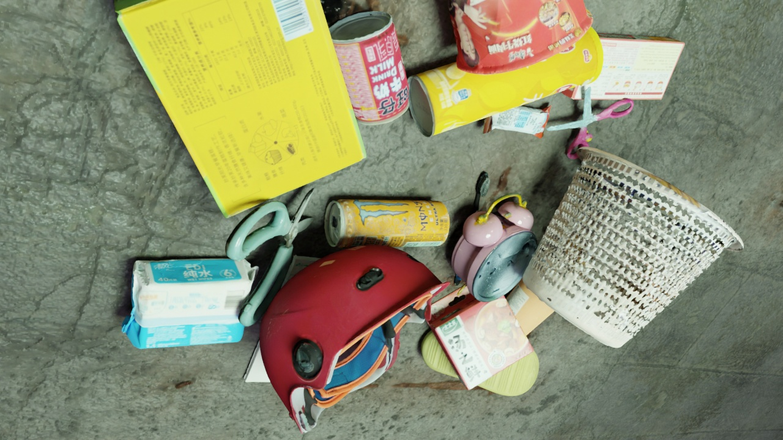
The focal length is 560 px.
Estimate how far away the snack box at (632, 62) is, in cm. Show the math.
Opposite edges: (601, 43), (685, 44)
True size across the line of sight ≈ 10.6 cm
Size in the image = √((685 - 601)² + (44 - 43)²) = 84 px
Depth = focal length × true size / size in the image = 560 × 10.6 / 84 = 70.7 cm
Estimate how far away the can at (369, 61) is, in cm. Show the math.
Opposite edges: (356, 13), (389, 122)
True size across the line of sight ≈ 11.3 cm
Size in the image = √((389 - 356)² + (122 - 13)²) = 114 px
Depth = focal length × true size / size in the image = 560 × 11.3 / 114 = 55.5 cm
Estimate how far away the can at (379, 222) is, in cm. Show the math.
Opposite edges: (324, 222), (450, 222)
True size across the line of sight ≈ 15.3 cm
Size in the image = 450 - 324 = 126 px
Depth = focal length × true size / size in the image = 560 × 15.3 / 126 = 68.0 cm
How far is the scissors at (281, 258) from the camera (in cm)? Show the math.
Opposite edges: (312, 189), (246, 327)
True size across the line of sight ≈ 16.4 cm
Size in the image = √((312 - 246)² + (327 - 189)²) = 153 px
Depth = focal length × true size / size in the image = 560 × 16.4 / 153 = 60.0 cm
